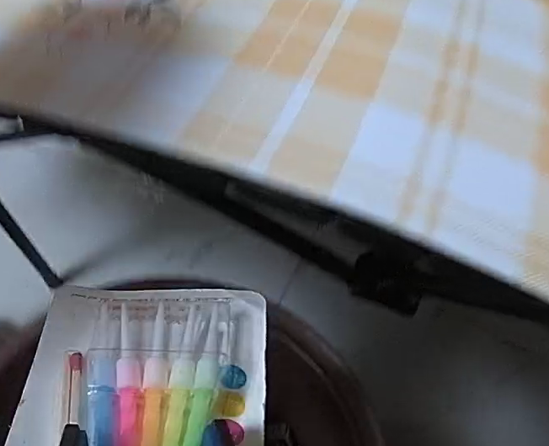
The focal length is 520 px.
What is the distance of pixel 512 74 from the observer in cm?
17.2

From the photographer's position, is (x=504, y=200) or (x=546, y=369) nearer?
(x=504, y=200)

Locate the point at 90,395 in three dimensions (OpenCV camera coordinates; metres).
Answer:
(-0.048, 0.045, 0.125)

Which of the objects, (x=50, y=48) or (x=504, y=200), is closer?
(x=504, y=200)

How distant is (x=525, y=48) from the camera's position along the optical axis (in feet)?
0.59

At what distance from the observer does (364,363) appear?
0.62 m

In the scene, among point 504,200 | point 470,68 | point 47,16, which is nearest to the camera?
point 504,200

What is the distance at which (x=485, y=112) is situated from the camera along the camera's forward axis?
0.16 meters

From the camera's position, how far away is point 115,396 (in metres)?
0.12

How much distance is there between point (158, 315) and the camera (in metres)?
0.15

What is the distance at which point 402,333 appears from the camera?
63.9 cm

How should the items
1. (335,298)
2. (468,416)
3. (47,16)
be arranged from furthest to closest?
(335,298), (468,416), (47,16)

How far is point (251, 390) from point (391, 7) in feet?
0.50

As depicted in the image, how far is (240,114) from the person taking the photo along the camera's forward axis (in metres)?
0.16

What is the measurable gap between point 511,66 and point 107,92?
0.15 meters

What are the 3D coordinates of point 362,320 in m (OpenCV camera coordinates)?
(0.114, 0.119, 0.649)

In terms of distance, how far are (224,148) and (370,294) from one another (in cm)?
21.2

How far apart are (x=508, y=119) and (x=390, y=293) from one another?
189mm

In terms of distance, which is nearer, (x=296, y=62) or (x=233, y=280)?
(x=296, y=62)

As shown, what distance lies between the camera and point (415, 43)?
18.0cm

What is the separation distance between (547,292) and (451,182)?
0.04 meters

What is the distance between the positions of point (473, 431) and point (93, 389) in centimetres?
57.3

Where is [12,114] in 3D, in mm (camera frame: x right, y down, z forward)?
(-94, -43, 172)
